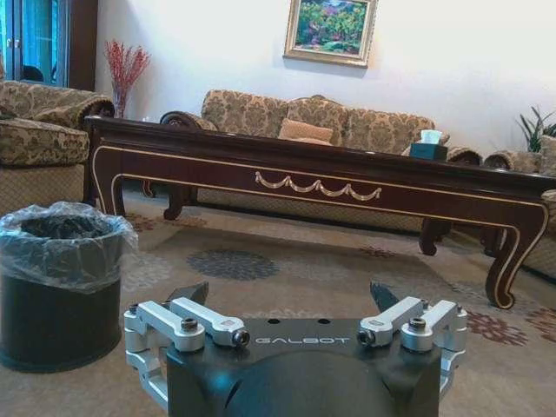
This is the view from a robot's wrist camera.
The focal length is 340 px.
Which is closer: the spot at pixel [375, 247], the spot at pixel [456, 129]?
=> The spot at pixel [375, 247]
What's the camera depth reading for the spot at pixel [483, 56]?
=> Approx. 3.11 m
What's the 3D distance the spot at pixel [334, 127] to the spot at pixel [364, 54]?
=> Approx. 0.81 m
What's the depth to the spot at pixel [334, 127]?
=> Approx. 2.99 m
